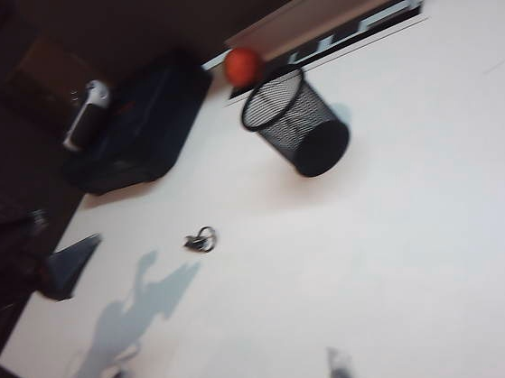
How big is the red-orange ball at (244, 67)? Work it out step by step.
Physical size: about 6.5 cm
Edge pixels: (224, 67), (261, 67)
Size in the image = 261 - 224 = 37 px
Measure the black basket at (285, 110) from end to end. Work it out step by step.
Physical size: about 12.9 cm
Edge pixels: (260, 83), (331, 166)
Size in the image = sqrt((331 - 260)^2 + (166 - 83)^2) = 109 px
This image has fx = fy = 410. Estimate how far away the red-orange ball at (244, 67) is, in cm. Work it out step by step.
Depth = focal length * physical size / size in the image = 410 * 6.5 / 37 = 72.0 cm
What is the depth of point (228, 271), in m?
0.509
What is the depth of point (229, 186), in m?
0.609
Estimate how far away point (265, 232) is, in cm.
49.9
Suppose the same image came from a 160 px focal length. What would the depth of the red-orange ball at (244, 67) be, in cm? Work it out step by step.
Depth = focal length * physical size / size in the image = 160 * 6.5 / 37 = 28.1 cm
